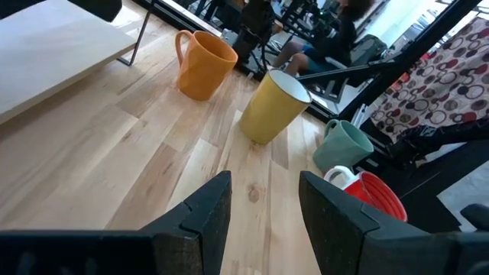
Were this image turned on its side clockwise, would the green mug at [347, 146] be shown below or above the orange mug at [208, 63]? below
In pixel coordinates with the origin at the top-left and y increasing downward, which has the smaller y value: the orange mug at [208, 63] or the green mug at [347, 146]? the orange mug
